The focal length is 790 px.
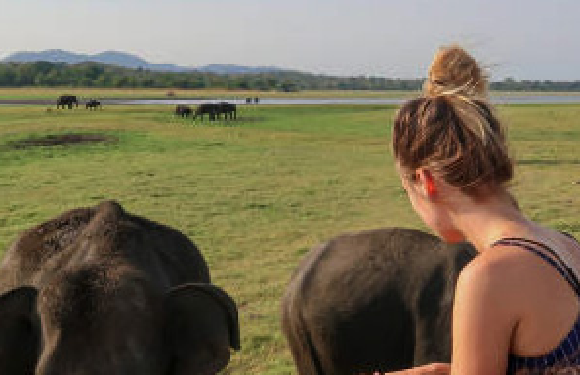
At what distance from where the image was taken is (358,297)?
5253 millimetres

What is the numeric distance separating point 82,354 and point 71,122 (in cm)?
4237

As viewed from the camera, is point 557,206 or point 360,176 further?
point 360,176

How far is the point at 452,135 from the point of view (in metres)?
2.01

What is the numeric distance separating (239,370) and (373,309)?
2405mm

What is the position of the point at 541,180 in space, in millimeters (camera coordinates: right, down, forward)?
(6422, -158, 20211)

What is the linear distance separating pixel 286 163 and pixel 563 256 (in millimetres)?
22767

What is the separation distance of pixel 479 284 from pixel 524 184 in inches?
717

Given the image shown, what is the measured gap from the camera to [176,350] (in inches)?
157

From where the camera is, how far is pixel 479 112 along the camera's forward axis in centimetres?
204

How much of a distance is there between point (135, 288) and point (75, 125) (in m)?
38.6

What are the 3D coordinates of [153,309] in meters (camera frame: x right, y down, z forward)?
(-0.69, 0.62, 3.95)

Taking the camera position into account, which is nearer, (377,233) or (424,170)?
(424,170)

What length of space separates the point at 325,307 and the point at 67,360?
7.23 ft

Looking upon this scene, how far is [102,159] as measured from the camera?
2515cm

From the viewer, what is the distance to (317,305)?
540 centimetres

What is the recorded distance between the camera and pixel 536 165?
79.4 ft

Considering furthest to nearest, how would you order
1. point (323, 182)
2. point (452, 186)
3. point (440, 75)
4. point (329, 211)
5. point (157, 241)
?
point (323, 182) → point (329, 211) → point (157, 241) → point (440, 75) → point (452, 186)

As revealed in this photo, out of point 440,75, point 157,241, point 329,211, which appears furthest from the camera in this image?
point 329,211

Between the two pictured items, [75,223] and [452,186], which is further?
[75,223]

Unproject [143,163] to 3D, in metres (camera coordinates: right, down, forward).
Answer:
(-4.42, -0.71, 23.96)

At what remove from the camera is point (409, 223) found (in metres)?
15.0

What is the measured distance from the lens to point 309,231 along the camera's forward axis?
13.4m
